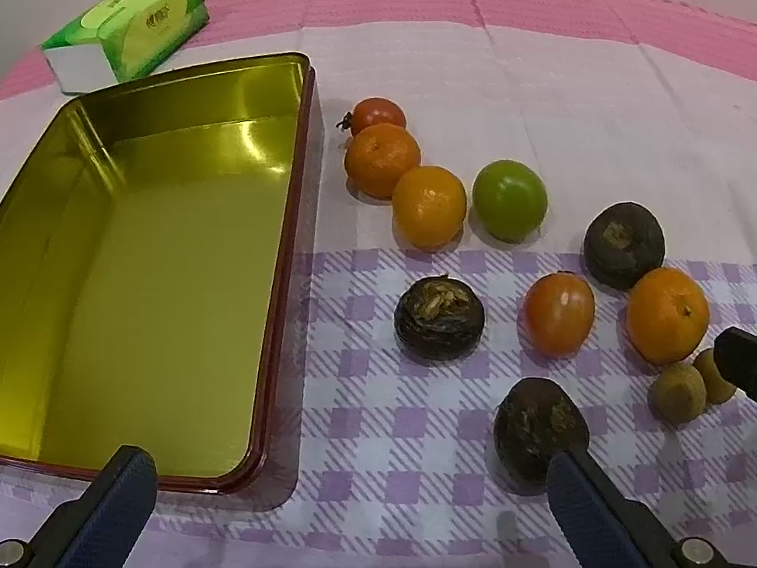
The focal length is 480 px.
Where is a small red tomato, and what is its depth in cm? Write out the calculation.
Position in the image: (369, 113)
Opposite edges: (342, 120), (401, 109)
Apparent size = √((401 - 342)² + (120 - 109)²) = 60 px
Real size ≈ 3.3 cm
Distance = focal length × real size / apparent size = 480 × 3.3 / 60 = 26.4 cm
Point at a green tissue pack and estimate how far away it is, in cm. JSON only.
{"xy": [144, 21], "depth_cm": 32.1}
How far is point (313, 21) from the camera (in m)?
0.36
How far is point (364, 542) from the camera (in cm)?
16.0
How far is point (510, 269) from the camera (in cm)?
21.4
